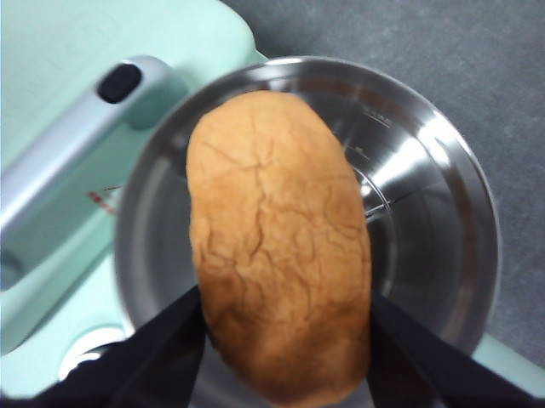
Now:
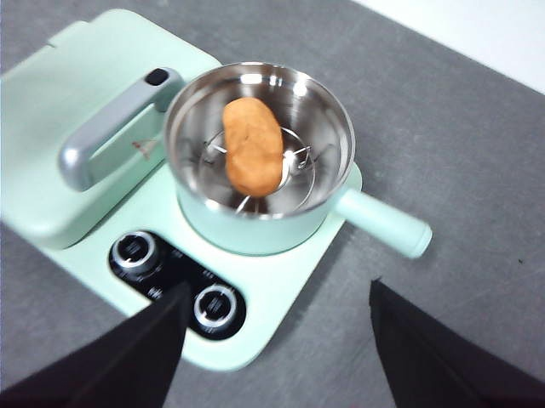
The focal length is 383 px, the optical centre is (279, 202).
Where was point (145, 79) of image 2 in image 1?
[97, 90]
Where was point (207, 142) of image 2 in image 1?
hidden
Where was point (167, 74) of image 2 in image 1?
[139, 76]
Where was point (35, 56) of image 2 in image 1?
out of view
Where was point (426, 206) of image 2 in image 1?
out of view
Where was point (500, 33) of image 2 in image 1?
out of view
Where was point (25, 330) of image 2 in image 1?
out of view
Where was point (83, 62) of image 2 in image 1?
[16, 27]
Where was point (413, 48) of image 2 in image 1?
out of view
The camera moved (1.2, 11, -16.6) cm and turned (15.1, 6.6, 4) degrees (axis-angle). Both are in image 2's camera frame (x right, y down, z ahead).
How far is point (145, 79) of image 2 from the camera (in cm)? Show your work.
Same point in image 1: (97, 90)
Lens distortion: small
Corrected for the turn = (97, 90) rotated by (-15.1, -6.6, -4) degrees = (43, 205)
Disparity in y = 205 - 79 = 126 px
Pixels from centre = 205 - 202 = 3 px
Depth = (focal length * move down - pixels from centre * move ahead) / disparity = (383 * 11 - 3 * (-16.6)) / 126 = (4213 - (-49.8)) / 126 = 4262.8 / 126 = 33.8 cm
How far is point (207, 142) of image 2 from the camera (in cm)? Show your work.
Same point in image 1: hidden, so can't triangulate
Depth by eye ≈ 35.2 cm
